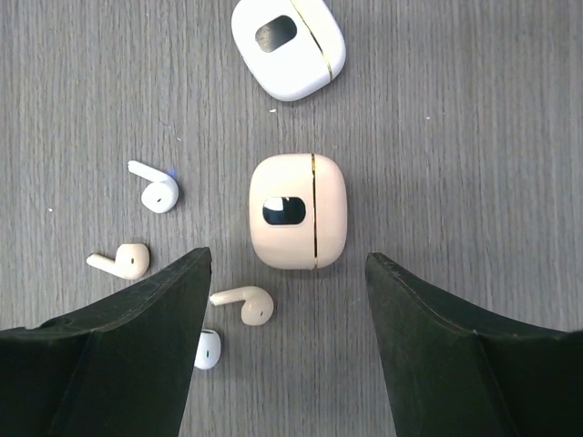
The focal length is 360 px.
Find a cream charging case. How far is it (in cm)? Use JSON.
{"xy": [298, 209], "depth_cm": 15.6}
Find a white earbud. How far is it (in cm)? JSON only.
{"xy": [160, 195], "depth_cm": 16.7}
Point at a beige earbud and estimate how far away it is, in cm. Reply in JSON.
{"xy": [130, 264], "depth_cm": 16.8}
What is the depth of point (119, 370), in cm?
7.3
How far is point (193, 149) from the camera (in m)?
0.18
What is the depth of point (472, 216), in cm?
17.9
